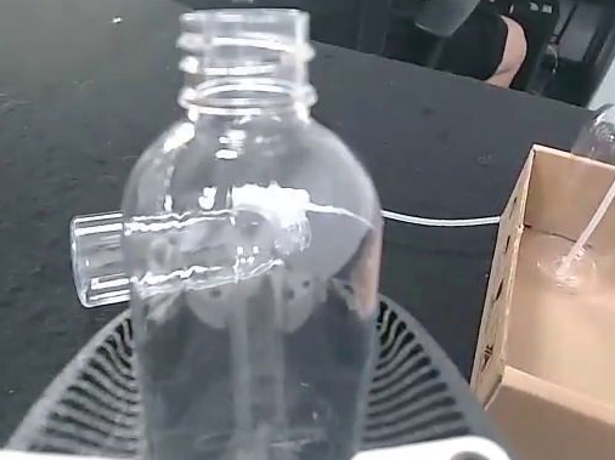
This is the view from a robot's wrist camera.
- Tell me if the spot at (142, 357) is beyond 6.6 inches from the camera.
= No
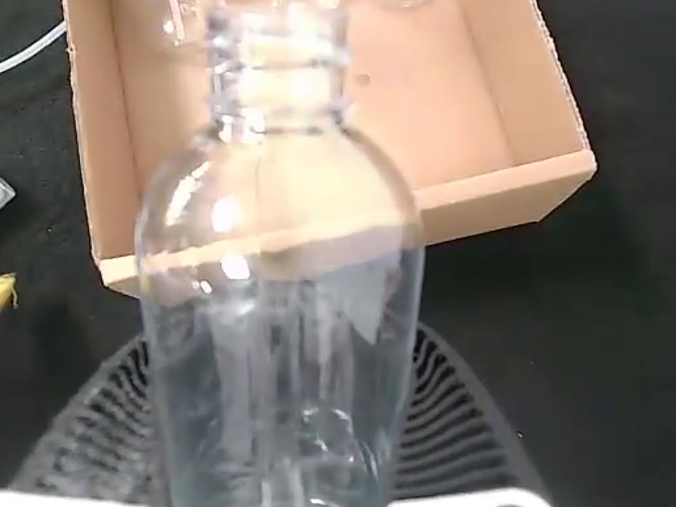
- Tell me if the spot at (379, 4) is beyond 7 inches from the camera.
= Yes
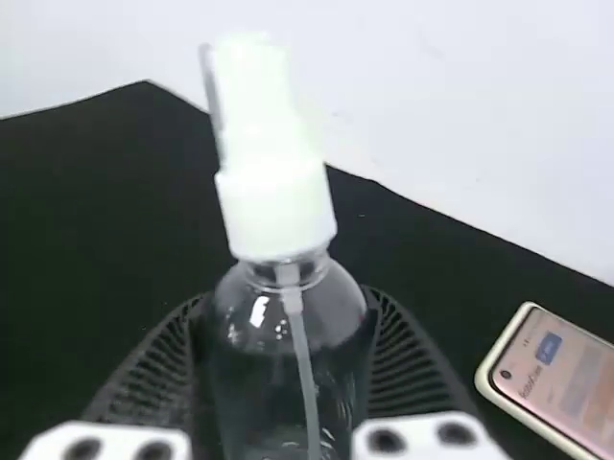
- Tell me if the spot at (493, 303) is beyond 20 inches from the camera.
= No
